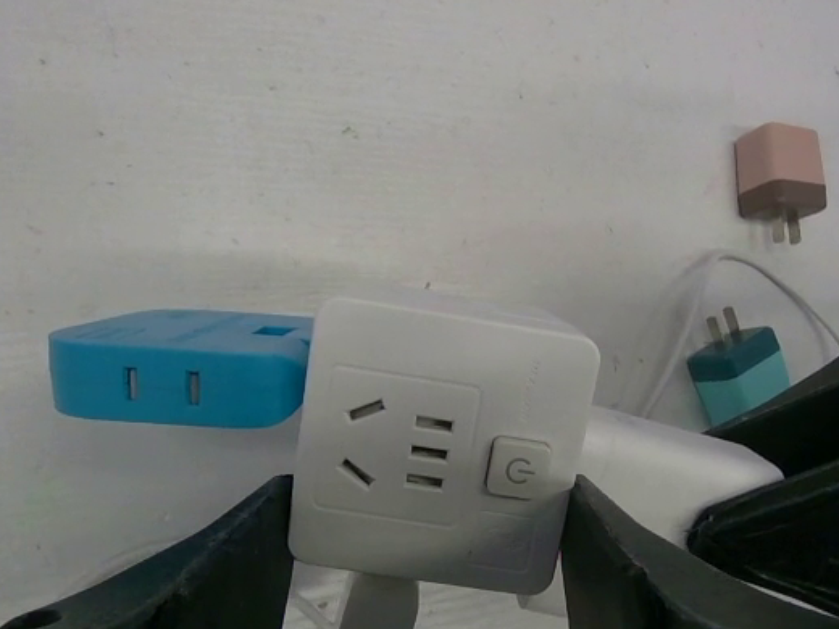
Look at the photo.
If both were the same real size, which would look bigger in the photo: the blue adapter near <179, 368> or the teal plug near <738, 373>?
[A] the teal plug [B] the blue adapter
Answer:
B
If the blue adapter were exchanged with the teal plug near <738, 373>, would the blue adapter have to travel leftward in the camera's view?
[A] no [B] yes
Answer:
A
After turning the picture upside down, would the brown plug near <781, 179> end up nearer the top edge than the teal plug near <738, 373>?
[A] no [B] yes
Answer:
A
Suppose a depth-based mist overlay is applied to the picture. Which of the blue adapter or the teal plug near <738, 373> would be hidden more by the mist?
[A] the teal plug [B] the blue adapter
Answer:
A
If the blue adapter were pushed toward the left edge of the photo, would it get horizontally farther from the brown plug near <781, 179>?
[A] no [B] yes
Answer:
B
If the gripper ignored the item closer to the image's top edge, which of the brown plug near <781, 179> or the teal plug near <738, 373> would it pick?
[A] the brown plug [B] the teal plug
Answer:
B
